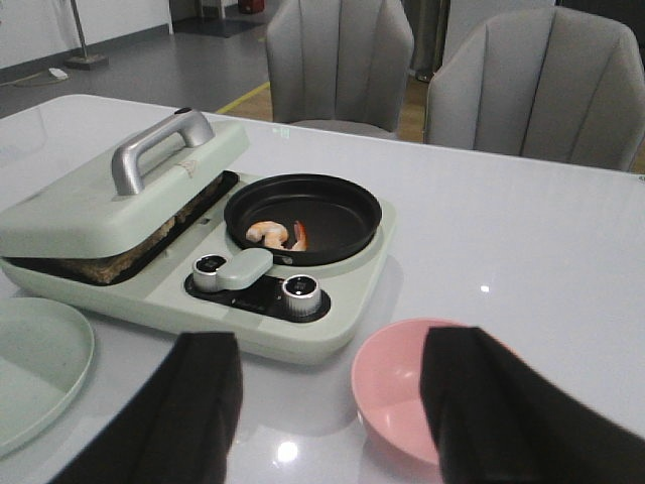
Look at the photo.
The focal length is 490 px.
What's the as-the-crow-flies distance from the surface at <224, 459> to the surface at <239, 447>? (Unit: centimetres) approx. 30.9cm
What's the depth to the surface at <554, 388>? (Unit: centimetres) approx. 8.0cm
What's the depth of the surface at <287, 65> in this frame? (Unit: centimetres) approx. 167.7cm
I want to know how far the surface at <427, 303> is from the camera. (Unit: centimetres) approx. 51.3cm
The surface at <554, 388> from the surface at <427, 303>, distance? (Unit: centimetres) approx. 44.2cm
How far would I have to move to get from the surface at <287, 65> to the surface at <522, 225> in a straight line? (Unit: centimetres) approx. 122.4cm
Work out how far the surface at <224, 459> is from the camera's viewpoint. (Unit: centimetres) approx. 8.9cm
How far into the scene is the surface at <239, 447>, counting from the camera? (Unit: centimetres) approx. 37.1cm
